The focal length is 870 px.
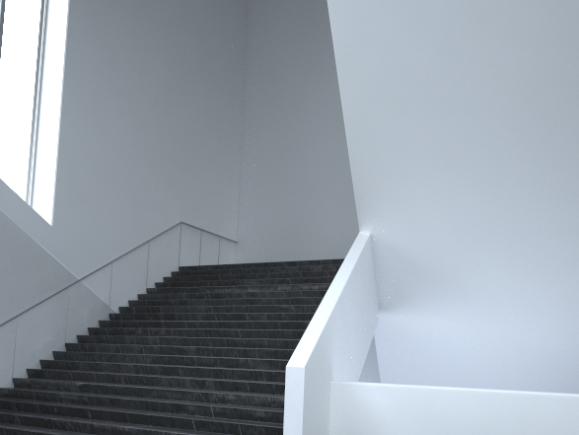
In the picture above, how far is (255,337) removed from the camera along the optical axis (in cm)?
1499

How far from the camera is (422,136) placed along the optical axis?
524 inches

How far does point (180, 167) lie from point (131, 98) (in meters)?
2.63

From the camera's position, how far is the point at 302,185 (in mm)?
23513

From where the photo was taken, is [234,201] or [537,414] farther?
[234,201]

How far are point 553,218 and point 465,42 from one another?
3047mm

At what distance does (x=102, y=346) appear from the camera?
1615 centimetres

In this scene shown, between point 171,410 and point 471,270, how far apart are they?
567 cm

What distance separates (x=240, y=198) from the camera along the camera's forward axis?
24.8 meters

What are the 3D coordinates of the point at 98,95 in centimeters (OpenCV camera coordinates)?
(-396, -253, 1815)

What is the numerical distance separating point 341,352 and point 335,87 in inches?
474

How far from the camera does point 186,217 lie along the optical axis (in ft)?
71.4

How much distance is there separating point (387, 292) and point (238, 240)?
8447 mm

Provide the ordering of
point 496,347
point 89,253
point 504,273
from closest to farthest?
point 504,273
point 496,347
point 89,253

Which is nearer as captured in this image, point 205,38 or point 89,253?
point 89,253

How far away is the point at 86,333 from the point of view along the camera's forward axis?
17482 millimetres

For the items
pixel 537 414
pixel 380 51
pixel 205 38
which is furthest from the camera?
pixel 205 38

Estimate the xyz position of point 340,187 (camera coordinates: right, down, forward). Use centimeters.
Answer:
(133, -76, 2275)

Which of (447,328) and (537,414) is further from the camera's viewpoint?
(447,328)

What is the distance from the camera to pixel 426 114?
12.9 m

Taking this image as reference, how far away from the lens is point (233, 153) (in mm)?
24494

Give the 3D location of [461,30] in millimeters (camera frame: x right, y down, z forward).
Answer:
(2227, -2429, 11530)

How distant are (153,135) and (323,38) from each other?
6.17 m
